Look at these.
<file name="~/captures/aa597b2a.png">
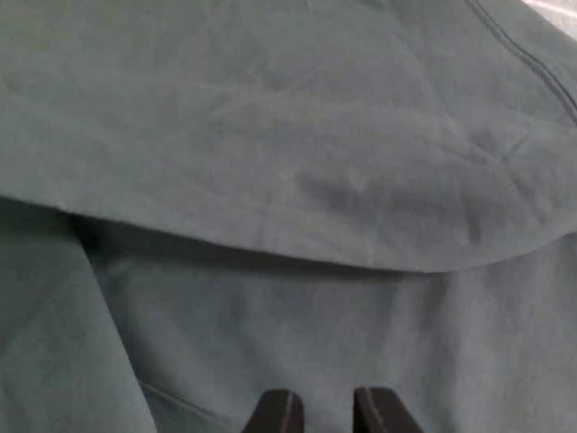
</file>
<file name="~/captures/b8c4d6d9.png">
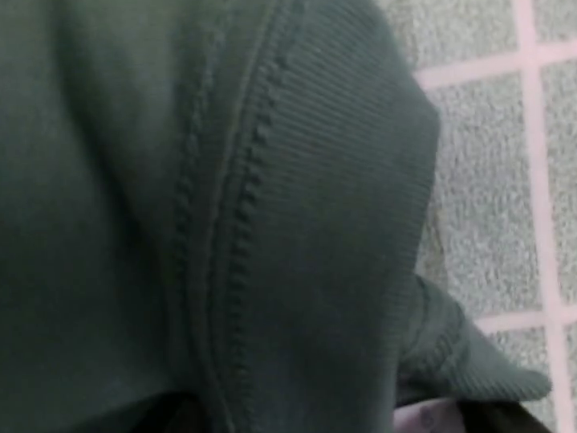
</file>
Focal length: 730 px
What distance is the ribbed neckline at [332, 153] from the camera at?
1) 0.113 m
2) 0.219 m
1
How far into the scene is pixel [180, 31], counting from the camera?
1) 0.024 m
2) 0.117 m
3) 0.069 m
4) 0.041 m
2
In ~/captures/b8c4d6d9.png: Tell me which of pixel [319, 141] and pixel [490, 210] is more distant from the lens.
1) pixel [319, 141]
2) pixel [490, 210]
2
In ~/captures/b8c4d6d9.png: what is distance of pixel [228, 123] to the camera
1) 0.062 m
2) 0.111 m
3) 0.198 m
2
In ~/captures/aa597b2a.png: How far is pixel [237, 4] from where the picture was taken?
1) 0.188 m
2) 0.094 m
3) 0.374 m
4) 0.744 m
3
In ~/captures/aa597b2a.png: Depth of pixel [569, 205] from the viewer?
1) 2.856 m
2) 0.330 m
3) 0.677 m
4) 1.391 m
2
